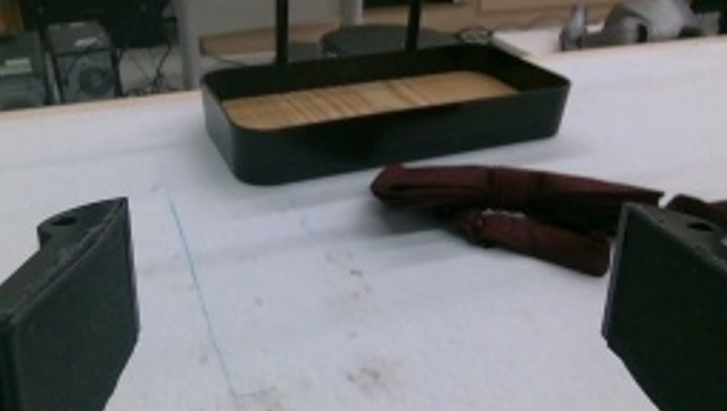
**Which would the camera see as farther away: the spot at 189,335 or the spot at 129,152? Tell me briefly.**
The spot at 129,152 is deeper.

**Any idea how far the spot at 560,218 is from the spot at 600,252? No need to be exact. Tell me briefly.**
Estimated: 0.03 m.

**How far is the spot at 600,252 from me, looking through this camera? No need to be exact. Tell me briefly.**
0.26 m, roughly.

**Quick sanity check: the spot at 560,218 more than 0.5 m out from the camera? Return a boolean.**
False

**Next, the distance between the spot at 24,38 and the spot at 189,335. No need to be exact. Tell me briefly.**
Best guess: 1.62 m.

**Is the spot at 24,38 nearer to the camera than the spot at 195,281, or the other way round? Tell me briefly.**
That's the spot at 195,281.

**I'd like the distance from the camera to the spot at 312,144. No need to be exact. Tell me briefly.**
0.30 m or so.

**How far do you reckon the spot at 129,152 is from the spot at 195,281? No need to be exact. Tell me briefly.**
Somewhere around 0.13 m.

